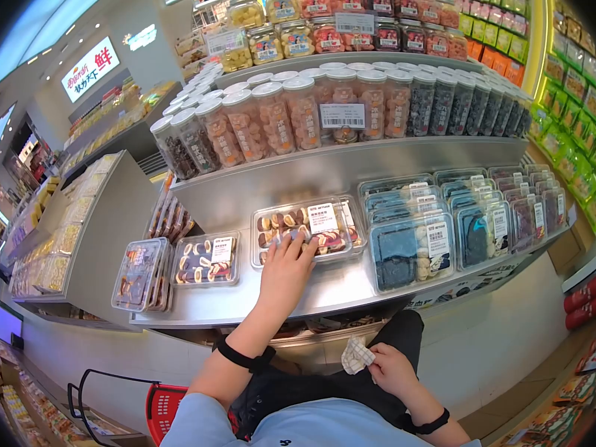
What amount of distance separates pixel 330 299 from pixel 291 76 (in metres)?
0.56

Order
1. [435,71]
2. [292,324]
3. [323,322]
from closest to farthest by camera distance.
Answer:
[435,71]
[323,322]
[292,324]

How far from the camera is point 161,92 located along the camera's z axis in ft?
6.30

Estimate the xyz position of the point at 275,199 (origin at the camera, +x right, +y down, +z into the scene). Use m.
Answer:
(-0.059, -0.063, 0.609)

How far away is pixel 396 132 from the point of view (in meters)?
0.44

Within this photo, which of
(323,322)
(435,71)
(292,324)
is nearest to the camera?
(435,71)

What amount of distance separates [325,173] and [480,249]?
45.6 cm

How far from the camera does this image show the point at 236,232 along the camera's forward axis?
0.60 meters

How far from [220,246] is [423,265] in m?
0.50

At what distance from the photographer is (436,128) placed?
0.44 m

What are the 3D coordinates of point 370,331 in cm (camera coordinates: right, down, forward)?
(33.3, 49.5, 94.1)

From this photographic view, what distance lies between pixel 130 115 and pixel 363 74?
90.54 inches

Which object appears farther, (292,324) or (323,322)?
(292,324)

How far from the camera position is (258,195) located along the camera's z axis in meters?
0.63

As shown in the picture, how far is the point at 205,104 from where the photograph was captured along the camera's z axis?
387 mm

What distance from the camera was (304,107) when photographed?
1.255 ft

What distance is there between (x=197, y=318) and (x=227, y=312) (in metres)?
0.09

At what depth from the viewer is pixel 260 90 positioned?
0.37m

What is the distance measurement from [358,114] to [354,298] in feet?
1.54

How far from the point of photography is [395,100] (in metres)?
0.38

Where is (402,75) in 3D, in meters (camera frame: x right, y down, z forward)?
(0.203, -0.294, 0.347)
